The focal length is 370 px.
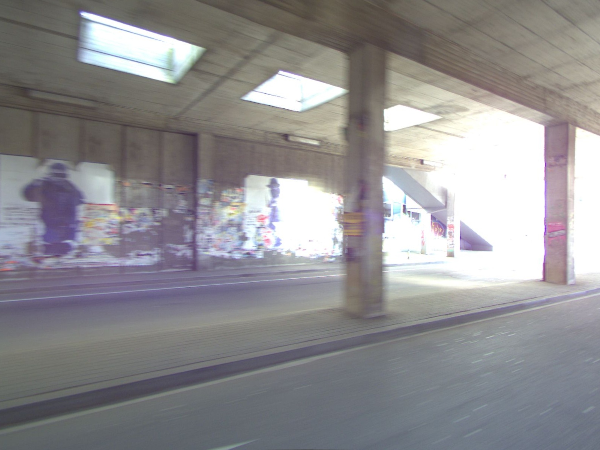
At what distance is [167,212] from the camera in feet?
40.0

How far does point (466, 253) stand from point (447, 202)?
121 inches

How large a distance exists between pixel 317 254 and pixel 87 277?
833cm

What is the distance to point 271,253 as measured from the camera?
14235mm

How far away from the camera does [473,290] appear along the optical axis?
7.91 meters

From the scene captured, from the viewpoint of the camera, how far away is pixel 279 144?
14.3 m

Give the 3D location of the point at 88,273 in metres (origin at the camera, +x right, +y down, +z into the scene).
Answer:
(-6.16, 1.37, 10.91)

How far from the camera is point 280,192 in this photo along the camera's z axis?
1444 centimetres

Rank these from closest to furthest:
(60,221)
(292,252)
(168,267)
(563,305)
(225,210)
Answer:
(563,305), (60,221), (168,267), (225,210), (292,252)

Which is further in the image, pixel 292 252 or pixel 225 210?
pixel 292 252

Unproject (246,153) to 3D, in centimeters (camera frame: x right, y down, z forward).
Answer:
(-195, -250, 1365)

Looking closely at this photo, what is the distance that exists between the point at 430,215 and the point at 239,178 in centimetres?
1578

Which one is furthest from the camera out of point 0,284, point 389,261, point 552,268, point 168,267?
point 389,261

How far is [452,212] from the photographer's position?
20195 mm

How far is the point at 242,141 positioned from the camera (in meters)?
13.6

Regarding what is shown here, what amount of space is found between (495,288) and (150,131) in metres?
10.8

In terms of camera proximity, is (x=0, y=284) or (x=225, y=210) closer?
(x=0, y=284)

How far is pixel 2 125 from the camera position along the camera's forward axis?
32.5 feet

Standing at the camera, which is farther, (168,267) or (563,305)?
(168,267)

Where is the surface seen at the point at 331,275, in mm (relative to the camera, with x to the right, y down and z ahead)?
(985, 1497, 11403)

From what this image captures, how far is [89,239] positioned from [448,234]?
17.2 m

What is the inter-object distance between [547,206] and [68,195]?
13298 millimetres

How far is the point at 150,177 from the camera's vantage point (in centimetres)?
1189
